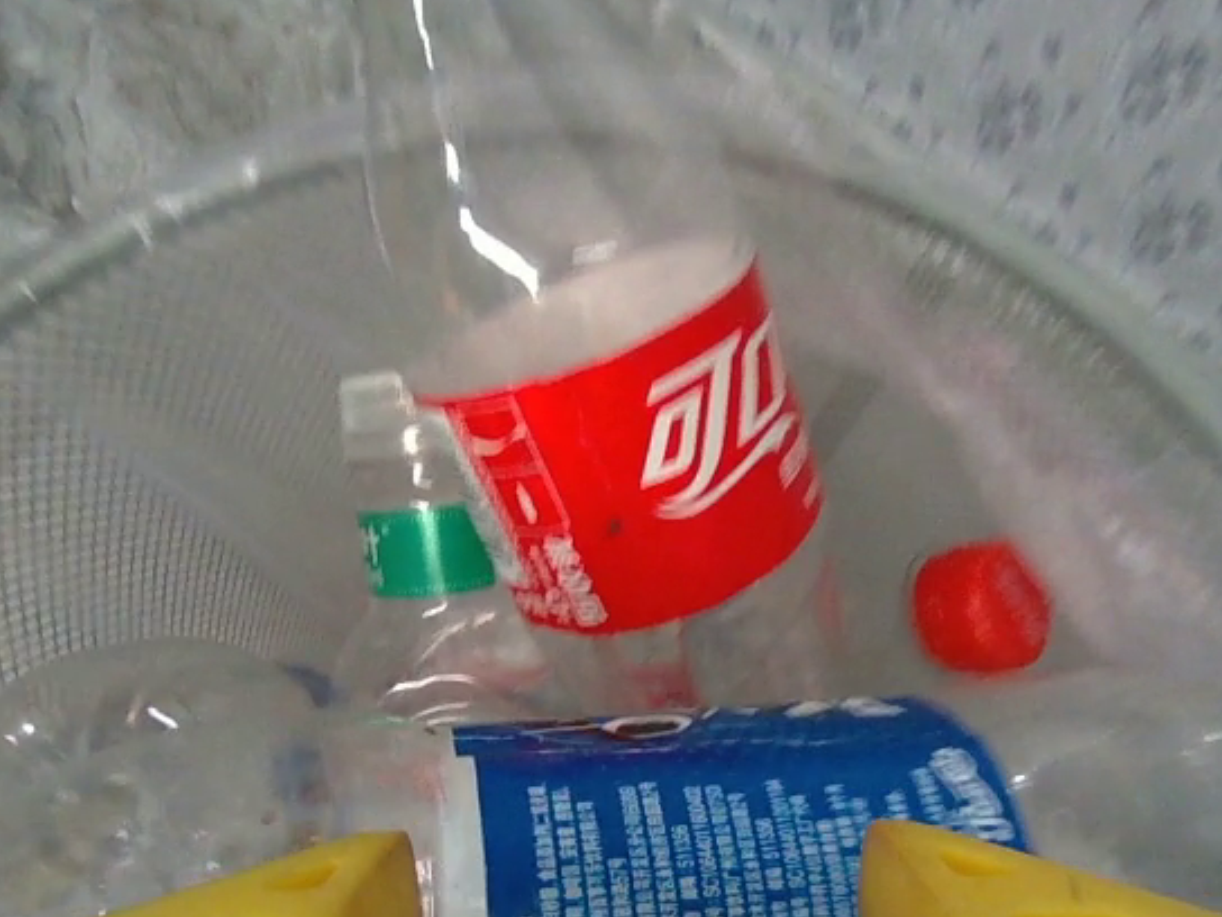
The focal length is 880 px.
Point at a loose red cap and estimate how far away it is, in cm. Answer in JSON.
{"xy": [982, 607], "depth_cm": 19.0}
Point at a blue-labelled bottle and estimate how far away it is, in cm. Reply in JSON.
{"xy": [697, 877], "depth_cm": 11.2}
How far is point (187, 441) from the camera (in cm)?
17.4
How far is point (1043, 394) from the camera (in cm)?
17.1
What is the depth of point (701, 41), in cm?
56.7
